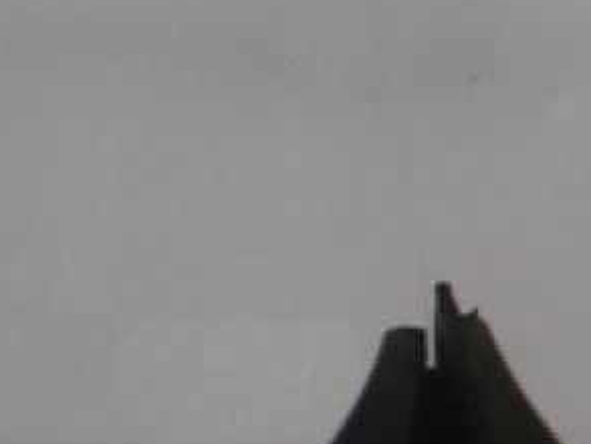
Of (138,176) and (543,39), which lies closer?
(543,39)

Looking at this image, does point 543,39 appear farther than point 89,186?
No

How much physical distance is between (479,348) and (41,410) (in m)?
0.316

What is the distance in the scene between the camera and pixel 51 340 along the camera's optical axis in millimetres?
385

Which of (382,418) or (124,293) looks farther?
(124,293)

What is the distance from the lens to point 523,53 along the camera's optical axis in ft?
1.010

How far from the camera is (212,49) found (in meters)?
0.325

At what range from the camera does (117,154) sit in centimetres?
35.0

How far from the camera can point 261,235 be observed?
35.6 cm

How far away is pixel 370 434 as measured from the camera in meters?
0.090

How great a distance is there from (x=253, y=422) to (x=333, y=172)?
0.107 m

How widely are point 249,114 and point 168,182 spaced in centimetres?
4.0

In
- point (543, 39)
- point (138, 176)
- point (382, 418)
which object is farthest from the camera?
point (138, 176)

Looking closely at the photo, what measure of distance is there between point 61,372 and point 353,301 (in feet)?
0.369

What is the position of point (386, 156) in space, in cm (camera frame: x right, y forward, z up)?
(3.0, 33.4, 2.2)

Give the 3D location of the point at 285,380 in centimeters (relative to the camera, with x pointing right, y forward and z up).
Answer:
(-0.3, 37.8, -5.8)

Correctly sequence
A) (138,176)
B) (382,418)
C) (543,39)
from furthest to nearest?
(138,176) → (543,39) → (382,418)

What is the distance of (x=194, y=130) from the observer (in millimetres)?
340

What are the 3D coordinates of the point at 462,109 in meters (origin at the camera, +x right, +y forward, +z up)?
(0.055, 0.321, 0.037)

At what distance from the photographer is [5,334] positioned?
1.270ft

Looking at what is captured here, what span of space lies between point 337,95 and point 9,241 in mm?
132

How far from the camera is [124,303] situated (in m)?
0.377
